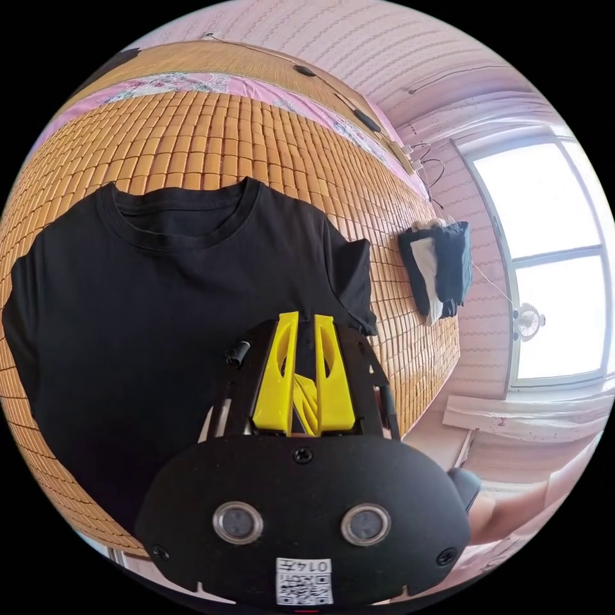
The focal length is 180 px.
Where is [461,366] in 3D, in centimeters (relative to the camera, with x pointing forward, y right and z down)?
(121.6, 133.8, 46.1)

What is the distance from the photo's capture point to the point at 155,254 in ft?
0.46

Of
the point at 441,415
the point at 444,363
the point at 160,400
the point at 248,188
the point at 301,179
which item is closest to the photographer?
the point at 160,400

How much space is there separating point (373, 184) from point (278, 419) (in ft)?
1.87

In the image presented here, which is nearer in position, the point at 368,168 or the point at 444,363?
the point at 368,168

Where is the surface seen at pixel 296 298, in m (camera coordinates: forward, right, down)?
(0.235, -0.017, -0.020)

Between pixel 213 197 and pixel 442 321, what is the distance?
0.80 m

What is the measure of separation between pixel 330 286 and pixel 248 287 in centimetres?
12.2

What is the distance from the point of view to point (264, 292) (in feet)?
0.70

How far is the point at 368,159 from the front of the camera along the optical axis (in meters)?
0.43

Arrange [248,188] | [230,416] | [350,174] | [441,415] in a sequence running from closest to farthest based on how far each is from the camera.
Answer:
1. [230,416]
2. [248,188]
3. [350,174]
4. [441,415]

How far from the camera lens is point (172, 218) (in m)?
0.14

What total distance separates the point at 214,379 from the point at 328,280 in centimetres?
20.1

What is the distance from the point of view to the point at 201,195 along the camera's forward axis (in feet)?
0.54

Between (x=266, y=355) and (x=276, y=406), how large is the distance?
28 mm

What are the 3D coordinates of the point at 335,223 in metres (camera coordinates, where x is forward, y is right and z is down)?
(0.296, 0.045, -0.160)

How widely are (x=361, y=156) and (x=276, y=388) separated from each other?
629 millimetres

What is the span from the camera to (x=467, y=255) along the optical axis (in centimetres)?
36.7

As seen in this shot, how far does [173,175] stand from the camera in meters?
0.15

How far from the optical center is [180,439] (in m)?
0.13

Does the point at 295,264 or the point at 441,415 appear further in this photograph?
the point at 441,415

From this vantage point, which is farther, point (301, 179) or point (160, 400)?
point (301, 179)

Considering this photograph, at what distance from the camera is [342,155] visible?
0.35 meters
